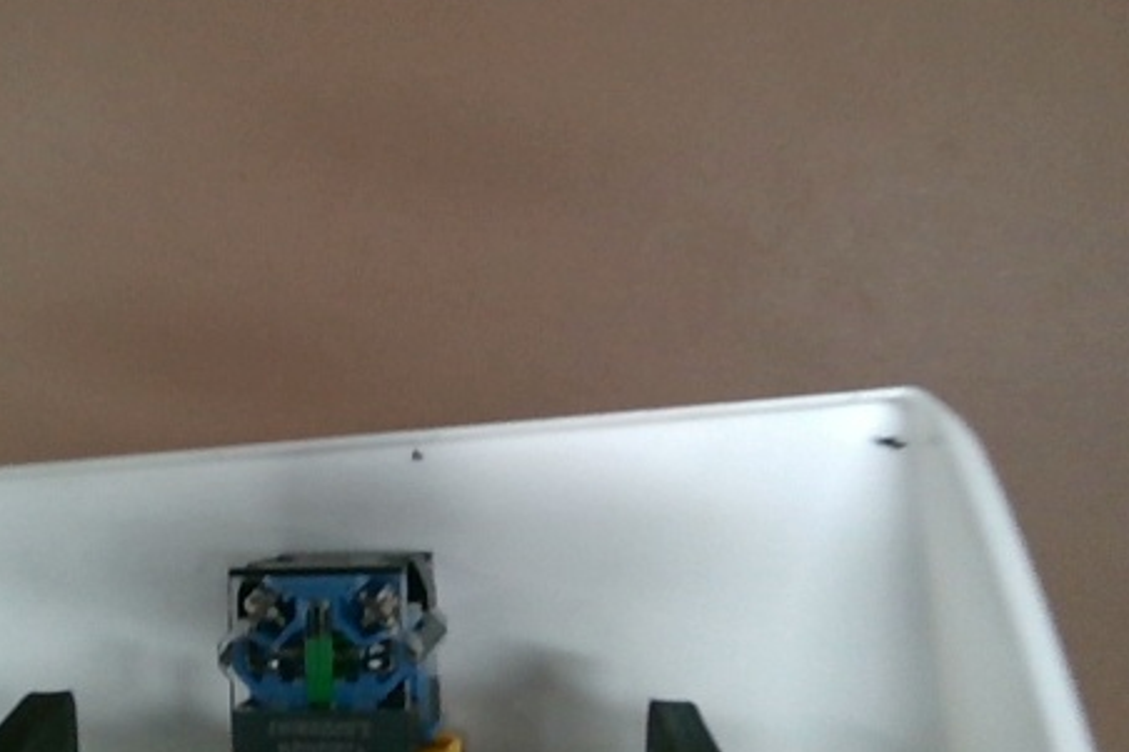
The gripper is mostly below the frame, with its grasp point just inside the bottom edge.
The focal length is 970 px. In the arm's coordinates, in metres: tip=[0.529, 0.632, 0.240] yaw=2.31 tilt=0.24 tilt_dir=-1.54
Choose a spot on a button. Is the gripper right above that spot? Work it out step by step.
Button: at (335, 728)
Spot straight below the gripper: (378, 707)
Error right in the image ≈ -0.008 m
Error up in the image ≈ -0.004 m
Image right, in the arm's axes = (cos(yaw), sin(yaw)) = (cos(2.31), sin(2.31)) = (-0.674, 0.739)
Image up, in the arm's axes = (-sin(yaw), cos(yaw)) = (-0.739, -0.674)
Move = error right · image right + error up · image up = -0.008 · (-0.674, 0.739) + (-0.004) · (-0.739, -0.674) = (0.008, -0.003) m
Target = tip + move = (0.529, 0.632) + (0.008, -0.003) = (0.537, 0.629) m
Length of the move = √(0.008² + (-0.003)²) = 0.009 m
Lined up (within 0.02 m)? 0.009 < 0.02, so yes
